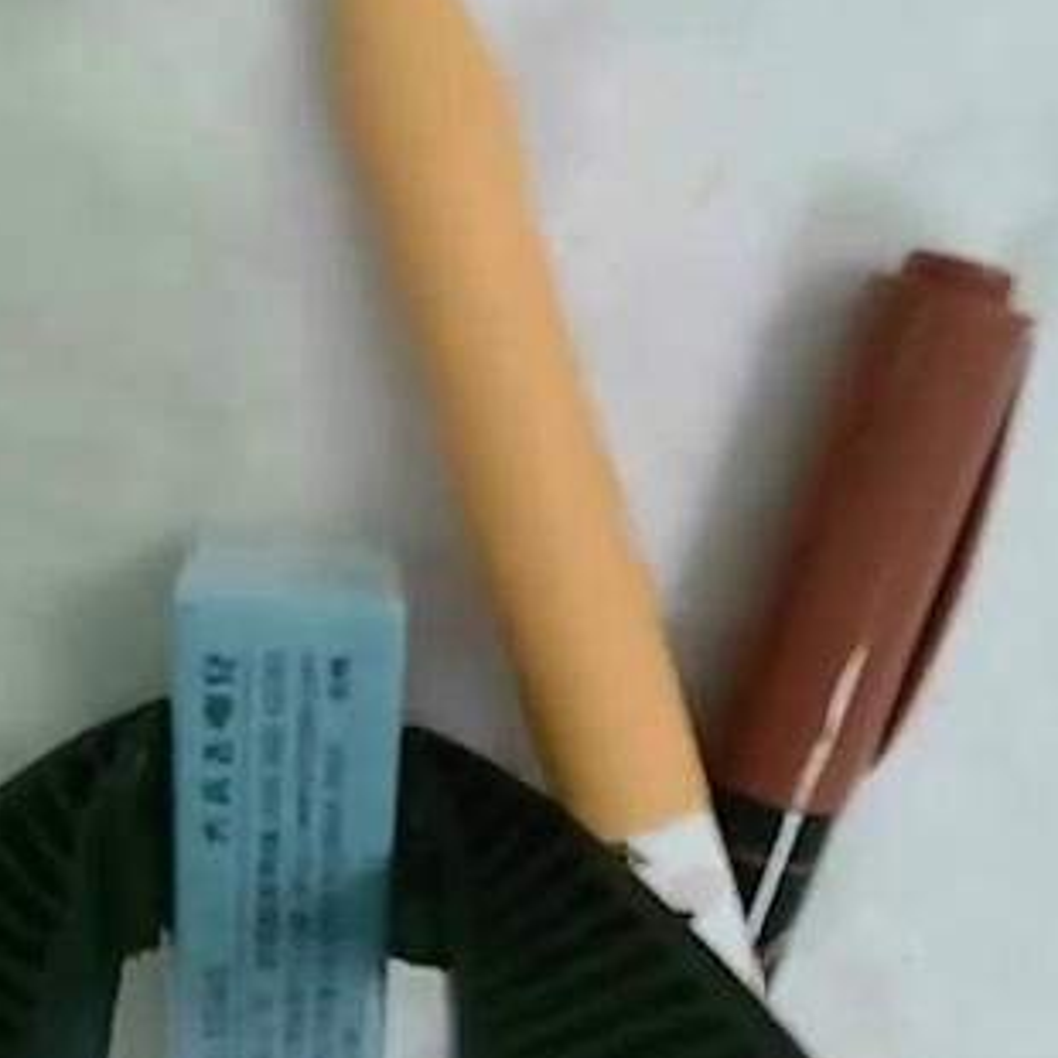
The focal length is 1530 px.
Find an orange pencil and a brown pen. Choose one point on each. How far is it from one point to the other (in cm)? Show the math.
Orange pencil: pixel (506, 373), depth ≈ 12.4 cm
Brown pen: pixel (882, 547), depth ≈ 12.7 cm
Gap in the image plane ≈ 3.4 cm
Depth gap = 12.7 − 12.4 = 0.3 cm
Total distance = √(gap in the image plane² + depth gap²) = √(3.4² + 0.3²) = 3.4 cm
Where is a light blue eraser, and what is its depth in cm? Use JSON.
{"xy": [284, 923], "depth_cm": 12.0}
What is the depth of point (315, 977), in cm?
12.1
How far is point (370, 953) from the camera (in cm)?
12.1
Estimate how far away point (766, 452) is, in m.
0.133
